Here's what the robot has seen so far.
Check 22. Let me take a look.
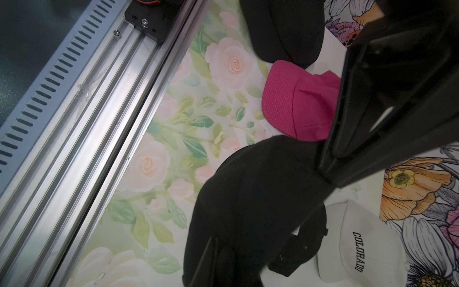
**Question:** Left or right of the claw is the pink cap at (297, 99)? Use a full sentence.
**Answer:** Compared with the jaws, the pink cap at (297, 99) is off to the right.

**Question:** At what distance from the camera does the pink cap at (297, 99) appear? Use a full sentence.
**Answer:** The pink cap at (297, 99) appears at a camera distance of 36.7 centimetres.

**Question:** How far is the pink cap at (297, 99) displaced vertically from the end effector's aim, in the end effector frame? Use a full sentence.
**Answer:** The up/down move of the end effector in its own frame that lines it up with the pink cap at (297, 99) is 2.0 centimetres up.

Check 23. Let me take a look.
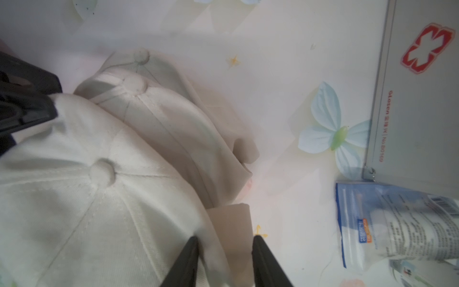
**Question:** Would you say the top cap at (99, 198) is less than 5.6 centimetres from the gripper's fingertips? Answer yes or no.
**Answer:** no

